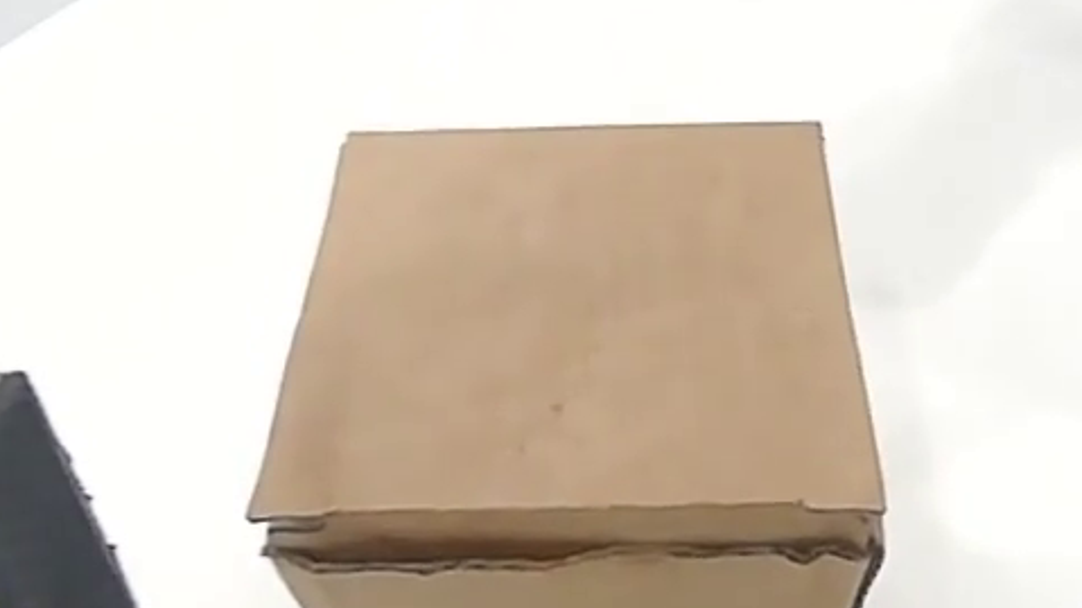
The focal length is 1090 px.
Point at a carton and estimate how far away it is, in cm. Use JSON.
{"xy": [577, 428], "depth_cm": 14.3}
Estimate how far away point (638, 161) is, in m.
0.172
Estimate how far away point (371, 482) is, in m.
0.139
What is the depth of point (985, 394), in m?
0.248
